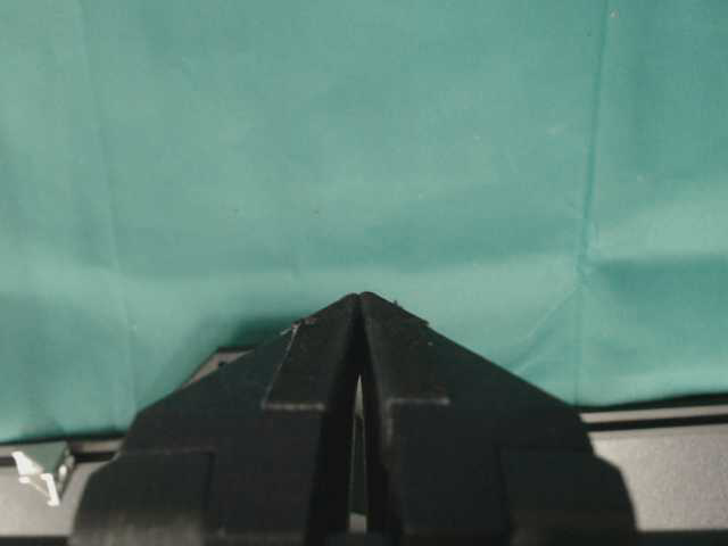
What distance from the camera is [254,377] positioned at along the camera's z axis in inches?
4.31

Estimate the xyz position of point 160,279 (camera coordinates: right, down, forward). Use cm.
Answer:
(-10.1, -0.3, 37.8)

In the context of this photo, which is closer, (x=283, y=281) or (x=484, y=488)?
(x=484, y=488)

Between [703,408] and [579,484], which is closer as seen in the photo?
[579,484]

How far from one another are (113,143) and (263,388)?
27.9 cm

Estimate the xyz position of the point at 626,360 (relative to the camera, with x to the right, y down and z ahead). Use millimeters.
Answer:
(148, 42, 411)

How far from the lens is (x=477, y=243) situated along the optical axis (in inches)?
14.95

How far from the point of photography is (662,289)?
1.299ft

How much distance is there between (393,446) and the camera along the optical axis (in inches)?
3.62

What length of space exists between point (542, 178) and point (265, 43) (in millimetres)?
149

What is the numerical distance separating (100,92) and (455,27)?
0.17 metres

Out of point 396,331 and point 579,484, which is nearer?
point 579,484

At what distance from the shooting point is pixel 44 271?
374mm

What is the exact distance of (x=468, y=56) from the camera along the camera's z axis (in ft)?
1.13

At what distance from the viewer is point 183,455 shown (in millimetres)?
86

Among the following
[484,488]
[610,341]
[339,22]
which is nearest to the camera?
[484,488]

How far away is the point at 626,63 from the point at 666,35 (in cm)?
2.1

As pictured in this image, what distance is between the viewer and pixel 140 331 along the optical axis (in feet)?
1.27

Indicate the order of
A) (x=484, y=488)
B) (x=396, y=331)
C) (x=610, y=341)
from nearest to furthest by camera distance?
(x=484, y=488), (x=396, y=331), (x=610, y=341)

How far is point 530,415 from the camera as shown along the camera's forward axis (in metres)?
0.09

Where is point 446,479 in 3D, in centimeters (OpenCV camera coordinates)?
(1.0, 2.2, 8.2)

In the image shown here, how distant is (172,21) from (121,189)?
84 millimetres

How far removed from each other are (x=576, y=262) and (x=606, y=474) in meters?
0.32
